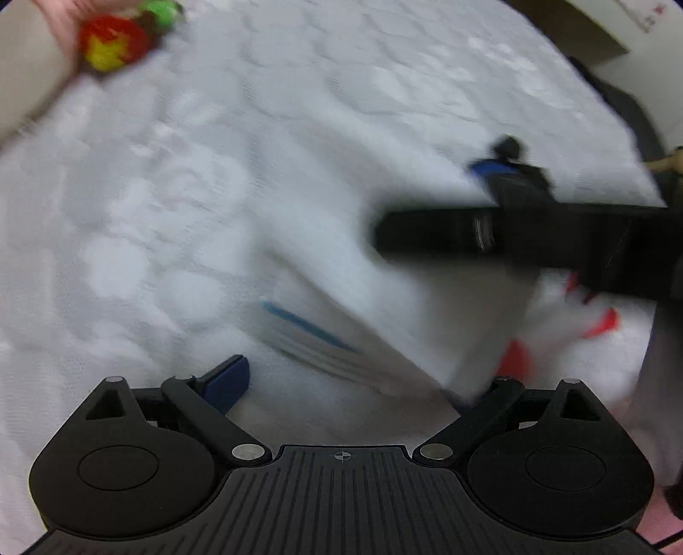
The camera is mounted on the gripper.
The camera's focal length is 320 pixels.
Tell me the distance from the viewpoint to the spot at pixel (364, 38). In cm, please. 24.6 cm.
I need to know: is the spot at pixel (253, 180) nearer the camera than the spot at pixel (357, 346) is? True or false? False.
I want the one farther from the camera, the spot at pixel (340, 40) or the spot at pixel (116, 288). The spot at pixel (340, 40).
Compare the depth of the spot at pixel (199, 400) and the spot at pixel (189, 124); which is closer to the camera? The spot at pixel (199, 400).
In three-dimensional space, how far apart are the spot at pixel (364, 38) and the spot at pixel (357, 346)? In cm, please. 28.8 cm.
